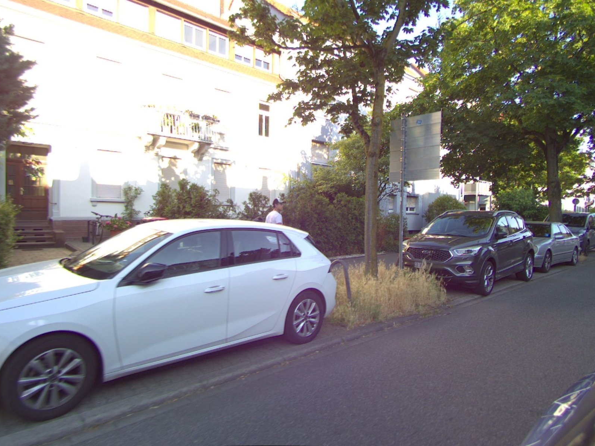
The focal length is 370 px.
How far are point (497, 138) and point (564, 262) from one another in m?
4.64

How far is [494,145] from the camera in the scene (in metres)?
13.0

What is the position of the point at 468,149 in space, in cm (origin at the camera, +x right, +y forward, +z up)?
(711, 1603, 296)

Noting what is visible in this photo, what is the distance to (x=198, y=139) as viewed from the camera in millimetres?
15878

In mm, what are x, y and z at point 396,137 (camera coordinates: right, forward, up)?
(1952, 7460, 1638)

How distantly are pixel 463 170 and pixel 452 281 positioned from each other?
11747 mm

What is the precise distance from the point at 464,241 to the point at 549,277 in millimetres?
3826

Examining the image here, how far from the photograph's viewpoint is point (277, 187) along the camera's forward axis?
66.6 ft

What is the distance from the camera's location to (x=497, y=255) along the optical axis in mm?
7865

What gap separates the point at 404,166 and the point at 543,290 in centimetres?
403

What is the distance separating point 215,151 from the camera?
1747 cm

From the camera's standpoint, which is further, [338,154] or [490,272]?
[338,154]

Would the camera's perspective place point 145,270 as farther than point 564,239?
No

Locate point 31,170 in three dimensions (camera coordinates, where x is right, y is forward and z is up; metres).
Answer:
(-10.01, 13.15, 1.91)

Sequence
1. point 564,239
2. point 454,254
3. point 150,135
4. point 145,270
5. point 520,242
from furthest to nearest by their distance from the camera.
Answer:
point 150,135
point 564,239
point 520,242
point 454,254
point 145,270

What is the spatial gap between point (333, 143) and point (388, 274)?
13529mm

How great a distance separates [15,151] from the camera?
12808 mm

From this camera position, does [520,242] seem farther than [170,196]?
No

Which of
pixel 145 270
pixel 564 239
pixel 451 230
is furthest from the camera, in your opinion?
pixel 564 239

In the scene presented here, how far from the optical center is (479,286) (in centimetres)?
765

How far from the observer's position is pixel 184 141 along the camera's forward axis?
1613 cm

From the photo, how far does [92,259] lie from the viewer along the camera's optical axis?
3459 millimetres

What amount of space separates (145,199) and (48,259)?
1202cm
